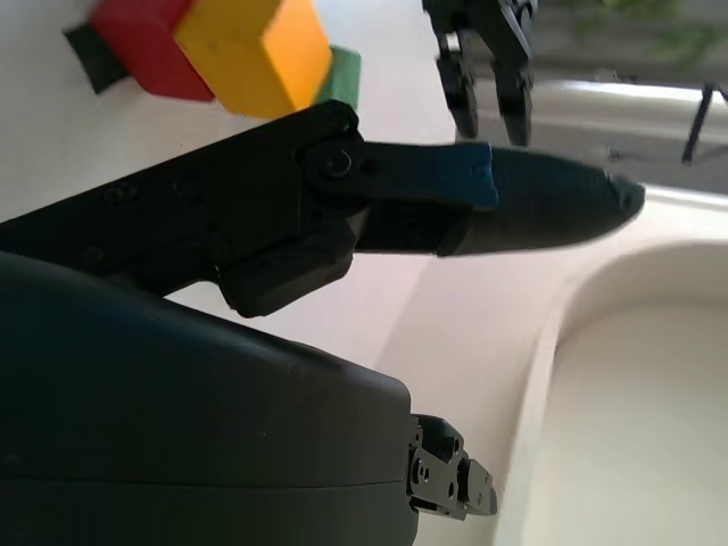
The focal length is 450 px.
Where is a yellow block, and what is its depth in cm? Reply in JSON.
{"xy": [241, 56], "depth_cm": 19.0}
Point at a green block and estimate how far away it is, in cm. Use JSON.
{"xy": [342, 80], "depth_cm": 30.5}
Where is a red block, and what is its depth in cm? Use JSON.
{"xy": [134, 27], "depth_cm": 19.6}
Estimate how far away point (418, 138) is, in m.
0.640
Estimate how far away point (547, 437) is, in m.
0.827
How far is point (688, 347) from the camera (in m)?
0.904
